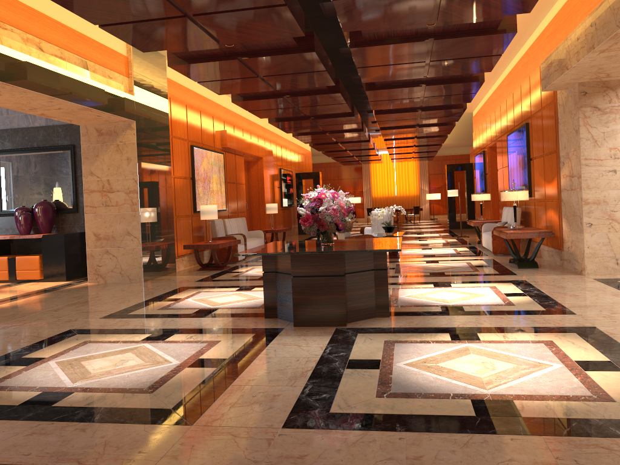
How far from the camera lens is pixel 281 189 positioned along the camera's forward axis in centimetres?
1965

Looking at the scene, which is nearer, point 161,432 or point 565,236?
point 161,432

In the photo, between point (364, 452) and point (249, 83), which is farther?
point (249, 83)

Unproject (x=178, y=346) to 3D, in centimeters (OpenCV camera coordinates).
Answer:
(-115, 118, 469)

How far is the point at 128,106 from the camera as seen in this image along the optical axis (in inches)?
349

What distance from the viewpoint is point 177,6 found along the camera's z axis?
5.60 meters

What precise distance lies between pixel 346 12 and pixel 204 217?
18.3ft

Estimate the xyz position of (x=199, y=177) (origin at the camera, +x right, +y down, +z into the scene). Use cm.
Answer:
(-243, -75, 1181)

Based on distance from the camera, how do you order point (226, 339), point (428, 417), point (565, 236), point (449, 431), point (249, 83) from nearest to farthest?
point (449, 431) → point (428, 417) → point (226, 339) → point (565, 236) → point (249, 83)

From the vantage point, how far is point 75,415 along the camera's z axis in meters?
3.19

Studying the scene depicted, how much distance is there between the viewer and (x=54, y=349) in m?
4.80

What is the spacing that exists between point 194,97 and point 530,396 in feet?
33.5

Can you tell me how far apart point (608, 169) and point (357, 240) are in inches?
155

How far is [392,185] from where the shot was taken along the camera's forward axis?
106 ft

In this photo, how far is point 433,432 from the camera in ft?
8.95

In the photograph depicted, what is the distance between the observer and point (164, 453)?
263 cm

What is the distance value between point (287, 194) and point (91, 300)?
13.4 m

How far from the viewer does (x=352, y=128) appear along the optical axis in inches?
592

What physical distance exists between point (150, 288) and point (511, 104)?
28.4 feet

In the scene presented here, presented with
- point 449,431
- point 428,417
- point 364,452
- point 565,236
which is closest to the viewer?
point 364,452

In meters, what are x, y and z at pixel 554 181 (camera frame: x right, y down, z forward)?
(4.00, -0.49, 8.77)

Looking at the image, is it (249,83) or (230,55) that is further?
(249,83)

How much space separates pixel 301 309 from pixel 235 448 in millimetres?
2605
